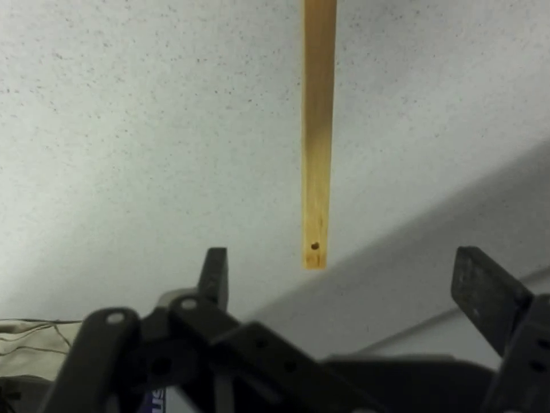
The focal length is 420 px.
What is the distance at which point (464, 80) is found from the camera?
367mm

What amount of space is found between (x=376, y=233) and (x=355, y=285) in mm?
84

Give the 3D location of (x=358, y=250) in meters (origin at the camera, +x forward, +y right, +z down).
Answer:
(0.542, 0.106, 0.057)

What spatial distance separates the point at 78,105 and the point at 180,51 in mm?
93

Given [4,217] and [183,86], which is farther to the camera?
[4,217]

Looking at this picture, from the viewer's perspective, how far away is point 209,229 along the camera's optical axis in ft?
1.538

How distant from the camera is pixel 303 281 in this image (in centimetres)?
58.4

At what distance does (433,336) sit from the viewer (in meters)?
0.481

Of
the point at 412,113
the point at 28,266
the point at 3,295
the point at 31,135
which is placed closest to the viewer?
the point at 31,135

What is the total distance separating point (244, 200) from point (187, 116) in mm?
123

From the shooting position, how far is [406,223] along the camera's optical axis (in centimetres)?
50.8

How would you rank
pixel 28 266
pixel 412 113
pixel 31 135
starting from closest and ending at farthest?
pixel 31 135
pixel 412 113
pixel 28 266

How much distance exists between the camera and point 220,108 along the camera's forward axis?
345 millimetres

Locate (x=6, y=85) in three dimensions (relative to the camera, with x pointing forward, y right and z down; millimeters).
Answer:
(297, -195, -87)

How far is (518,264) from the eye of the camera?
1.469ft

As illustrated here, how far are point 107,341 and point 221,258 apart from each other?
0.180 feet

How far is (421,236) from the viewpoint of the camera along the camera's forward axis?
52.0 cm

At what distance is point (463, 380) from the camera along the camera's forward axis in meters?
0.090

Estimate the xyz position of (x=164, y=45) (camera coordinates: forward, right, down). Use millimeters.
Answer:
(295, -79, -114)

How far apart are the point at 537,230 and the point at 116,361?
46.7 cm

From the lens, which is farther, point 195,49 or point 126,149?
point 126,149
